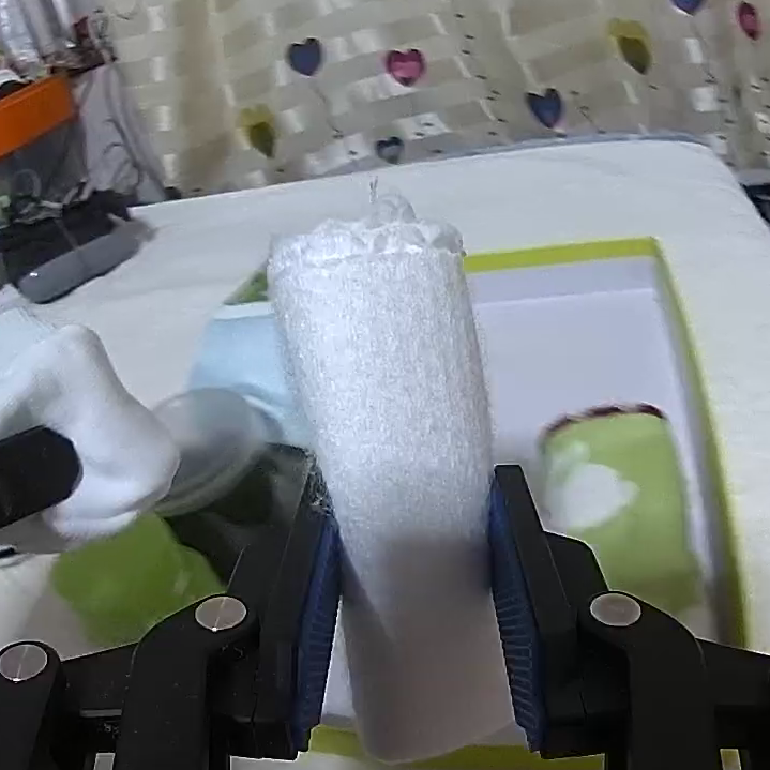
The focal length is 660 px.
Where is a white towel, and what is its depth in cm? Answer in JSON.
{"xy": [16, 372], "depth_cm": 13.8}
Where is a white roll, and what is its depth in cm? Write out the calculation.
Pixel: (373, 304)
Edges: (328, 488), (491, 466)
Size in pixels = √((491 − 328)² + (488 − 466)²) = 164 px
Real size ≈ 2.7 cm
Distance from the camera = focal length × real size / size in pixels = 660 × 2.7 / 164 = 10.9 cm
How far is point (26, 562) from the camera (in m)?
0.29
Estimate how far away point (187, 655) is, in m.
0.07
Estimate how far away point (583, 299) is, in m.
0.38
